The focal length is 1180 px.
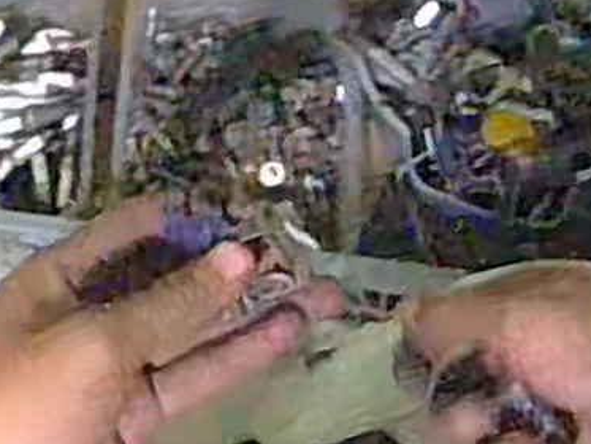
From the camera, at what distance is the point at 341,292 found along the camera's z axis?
753mm

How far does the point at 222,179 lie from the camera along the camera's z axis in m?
0.834

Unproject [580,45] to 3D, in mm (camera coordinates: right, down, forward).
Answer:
(194, -120, 814)

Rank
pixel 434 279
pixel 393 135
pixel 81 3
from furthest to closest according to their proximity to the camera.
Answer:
pixel 81 3
pixel 393 135
pixel 434 279

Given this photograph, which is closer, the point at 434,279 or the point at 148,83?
the point at 434,279

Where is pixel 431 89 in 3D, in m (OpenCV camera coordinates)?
(0.093, -0.090, 0.811)

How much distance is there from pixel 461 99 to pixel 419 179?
0.062 metres

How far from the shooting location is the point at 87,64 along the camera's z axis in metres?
0.872

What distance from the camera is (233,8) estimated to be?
2.995 feet

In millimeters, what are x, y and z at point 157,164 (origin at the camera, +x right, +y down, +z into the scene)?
(-98, -41, 836)

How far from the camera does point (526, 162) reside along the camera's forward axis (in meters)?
0.801

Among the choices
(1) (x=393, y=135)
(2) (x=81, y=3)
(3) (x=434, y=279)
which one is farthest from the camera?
(2) (x=81, y=3)

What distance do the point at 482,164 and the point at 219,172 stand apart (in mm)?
183

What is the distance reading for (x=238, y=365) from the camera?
771 millimetres

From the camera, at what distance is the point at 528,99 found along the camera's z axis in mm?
795

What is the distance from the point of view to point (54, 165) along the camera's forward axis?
866 millimetres

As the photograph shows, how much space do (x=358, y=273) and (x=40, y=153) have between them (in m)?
0.269

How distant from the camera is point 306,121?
2.823 feet

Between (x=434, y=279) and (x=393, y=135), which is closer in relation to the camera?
(x=434, y=279)

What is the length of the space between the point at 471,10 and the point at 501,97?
0.068m

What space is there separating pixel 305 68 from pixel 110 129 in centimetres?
15.3

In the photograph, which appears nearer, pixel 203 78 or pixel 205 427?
pixel 205 427

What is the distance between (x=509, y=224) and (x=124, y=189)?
26.7cm
